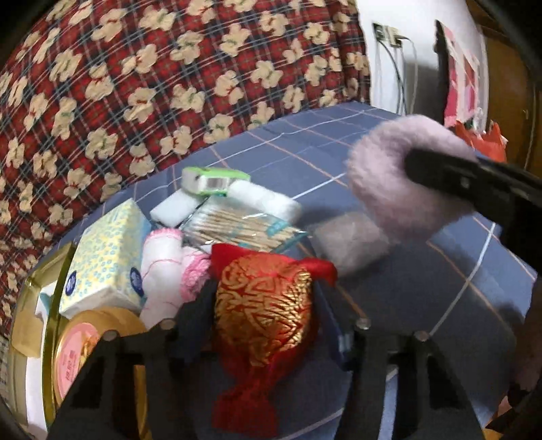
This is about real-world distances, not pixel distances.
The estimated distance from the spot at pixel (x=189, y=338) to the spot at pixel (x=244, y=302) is 33 mm.
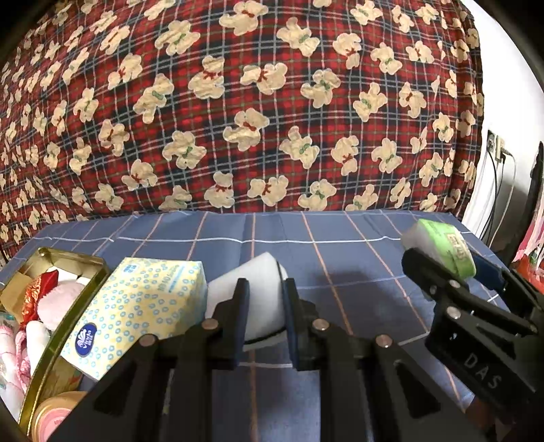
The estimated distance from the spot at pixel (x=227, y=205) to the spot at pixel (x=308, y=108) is 236 mm.
